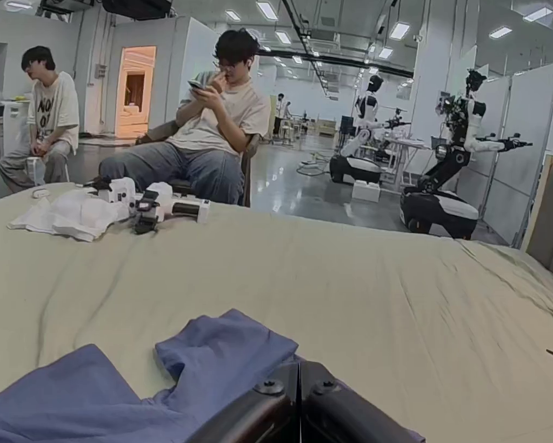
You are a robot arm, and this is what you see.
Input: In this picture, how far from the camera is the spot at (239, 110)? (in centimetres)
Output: Somewhere near 151.6 centimetres.
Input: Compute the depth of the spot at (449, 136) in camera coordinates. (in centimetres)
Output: Maybe 240.2 centimetres.
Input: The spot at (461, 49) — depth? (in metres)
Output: The camera is 4.520 metres from the spot at (461, 49).
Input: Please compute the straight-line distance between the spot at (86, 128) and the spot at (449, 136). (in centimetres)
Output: 730.3 centimetres
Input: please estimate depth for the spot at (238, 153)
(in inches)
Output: Its depth is about 62.0 inches.
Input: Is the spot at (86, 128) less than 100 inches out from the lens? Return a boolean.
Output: False
